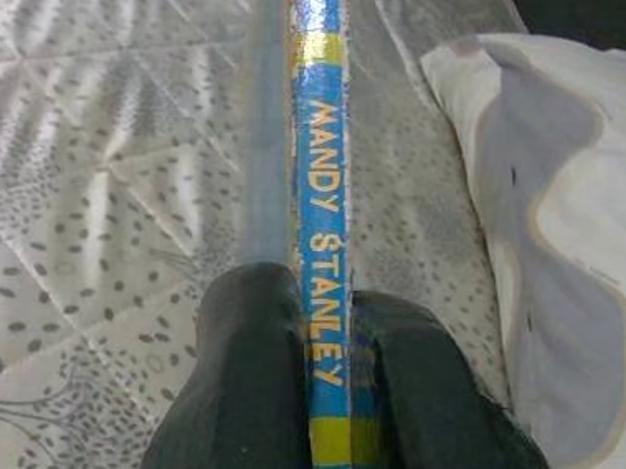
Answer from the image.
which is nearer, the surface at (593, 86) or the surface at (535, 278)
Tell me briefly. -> the surface at (535, 278)
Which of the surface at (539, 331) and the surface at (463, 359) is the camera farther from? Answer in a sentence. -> I'd go with the surface at (539, 331).
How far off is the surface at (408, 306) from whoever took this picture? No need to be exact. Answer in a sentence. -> I'd estimate 9 centimetres.
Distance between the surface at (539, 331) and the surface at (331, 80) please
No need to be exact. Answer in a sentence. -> That's roughly 44 centimetres.
